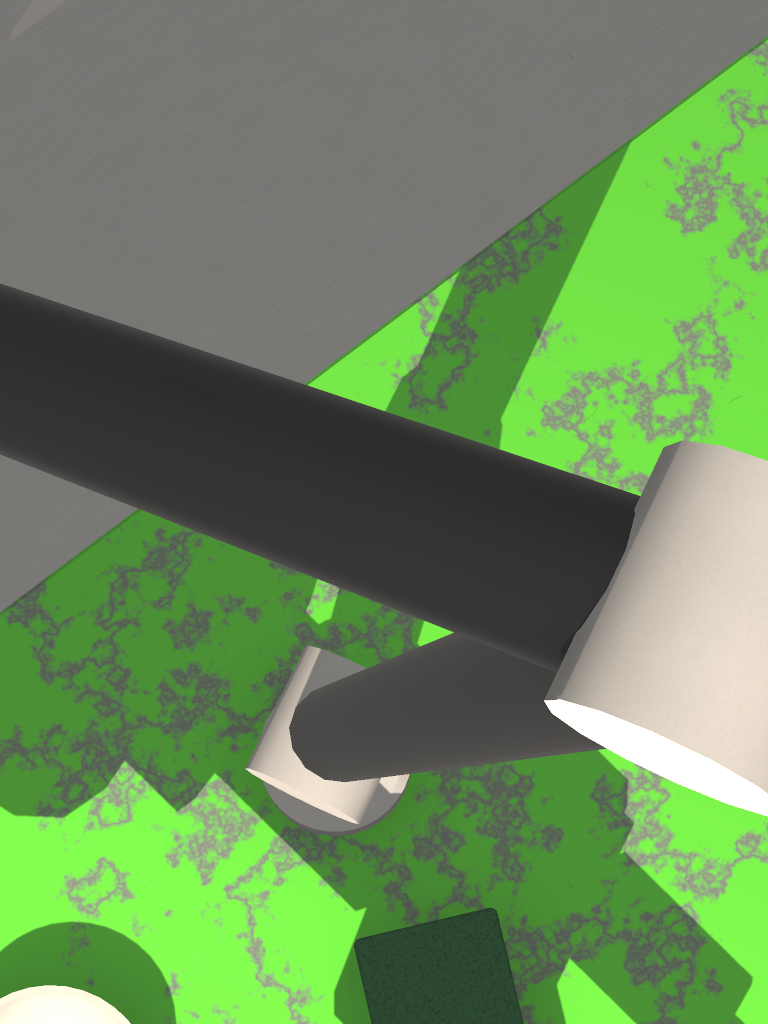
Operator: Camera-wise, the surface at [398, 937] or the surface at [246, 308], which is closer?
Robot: The surface at [398, 937] is closest.
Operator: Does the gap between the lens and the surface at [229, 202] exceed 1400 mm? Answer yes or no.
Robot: Yes
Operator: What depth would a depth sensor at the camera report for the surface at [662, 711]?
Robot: I'd estimate 484 mm.
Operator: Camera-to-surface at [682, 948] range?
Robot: Looks like 1175 mm.
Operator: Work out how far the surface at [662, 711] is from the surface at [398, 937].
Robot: I'd say 674 mm.
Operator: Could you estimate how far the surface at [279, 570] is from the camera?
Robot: Estimated at 1208 mm.
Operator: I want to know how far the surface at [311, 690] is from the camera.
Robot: Depth: 1065 mm.
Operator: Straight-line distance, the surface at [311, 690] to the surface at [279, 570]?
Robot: ~152 mm
